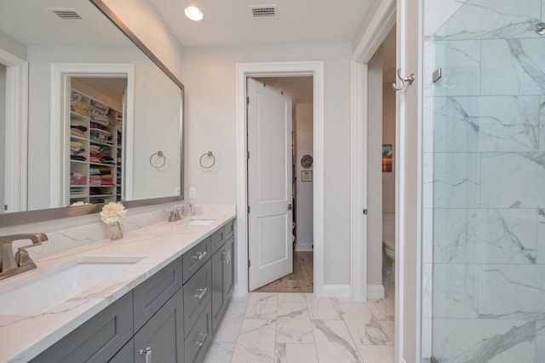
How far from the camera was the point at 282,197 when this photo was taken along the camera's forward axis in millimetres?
2744

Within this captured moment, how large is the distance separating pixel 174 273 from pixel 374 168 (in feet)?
6.66

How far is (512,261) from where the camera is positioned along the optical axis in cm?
112

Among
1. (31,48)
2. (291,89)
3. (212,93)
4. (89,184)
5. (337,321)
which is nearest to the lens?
(31,48)

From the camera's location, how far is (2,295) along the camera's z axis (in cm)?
72

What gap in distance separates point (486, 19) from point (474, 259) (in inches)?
46.7

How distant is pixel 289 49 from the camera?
234cm

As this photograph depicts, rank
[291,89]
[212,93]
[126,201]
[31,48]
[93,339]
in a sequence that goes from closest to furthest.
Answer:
[93,339], [31,48], [126,201], [212,93], [291,89]

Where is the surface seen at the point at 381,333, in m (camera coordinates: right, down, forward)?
(0.86, 1.20, 1.79)

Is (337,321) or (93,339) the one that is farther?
(337,321)

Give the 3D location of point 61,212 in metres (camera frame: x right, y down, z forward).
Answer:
(-0.98, 0.14, 1.06)

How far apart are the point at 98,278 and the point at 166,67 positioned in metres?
1.78

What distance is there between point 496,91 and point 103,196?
7.07ft

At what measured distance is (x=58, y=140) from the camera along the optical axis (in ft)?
3.34

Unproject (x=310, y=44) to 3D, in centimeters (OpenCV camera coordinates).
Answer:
(39, -140, 232)

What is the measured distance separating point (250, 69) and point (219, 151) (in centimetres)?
90

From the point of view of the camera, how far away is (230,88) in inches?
93.0

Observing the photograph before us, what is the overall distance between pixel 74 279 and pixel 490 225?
6.41 ft

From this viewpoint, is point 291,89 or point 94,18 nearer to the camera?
point 94,18

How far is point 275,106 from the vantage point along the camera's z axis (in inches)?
106

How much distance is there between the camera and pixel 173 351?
105cm

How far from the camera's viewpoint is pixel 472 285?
3.86 ft

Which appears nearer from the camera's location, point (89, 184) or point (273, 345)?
point (89, 184)
